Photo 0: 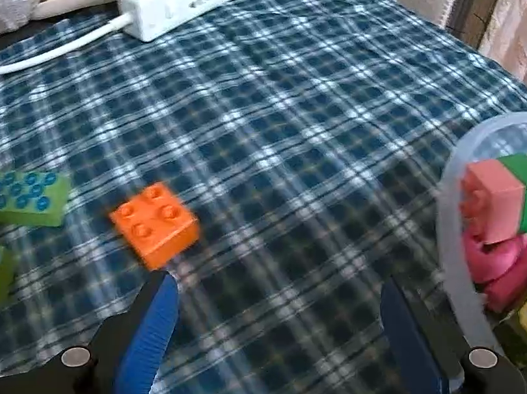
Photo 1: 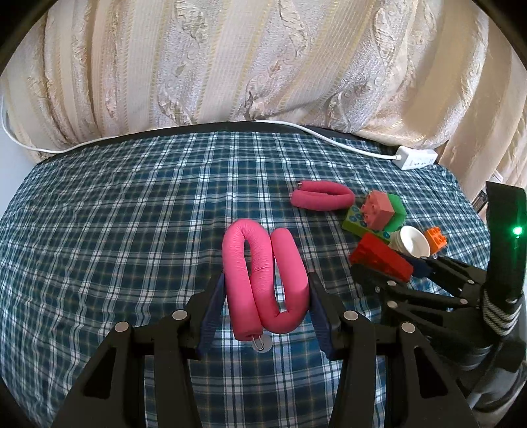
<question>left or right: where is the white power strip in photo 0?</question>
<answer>left</answer>
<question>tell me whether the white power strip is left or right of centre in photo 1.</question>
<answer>right</answer>
